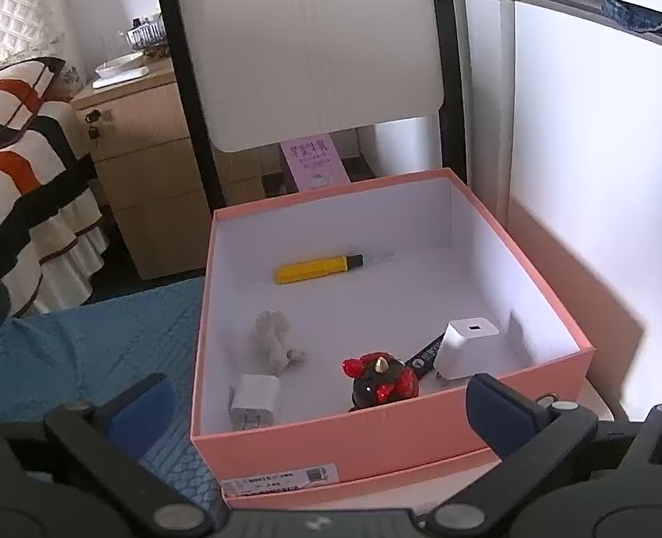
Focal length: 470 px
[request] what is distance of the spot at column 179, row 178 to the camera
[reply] About 1153 mm from the camera.
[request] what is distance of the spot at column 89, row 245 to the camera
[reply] About 1092 mm from the camera.
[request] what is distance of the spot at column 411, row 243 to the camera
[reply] About 646 mm from the camera.
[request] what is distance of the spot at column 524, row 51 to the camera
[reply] About 428 mm from the camera.
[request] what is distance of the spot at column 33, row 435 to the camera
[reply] About 76 mm from the camera.
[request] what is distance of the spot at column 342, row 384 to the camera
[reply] About 489 mm from the camera.
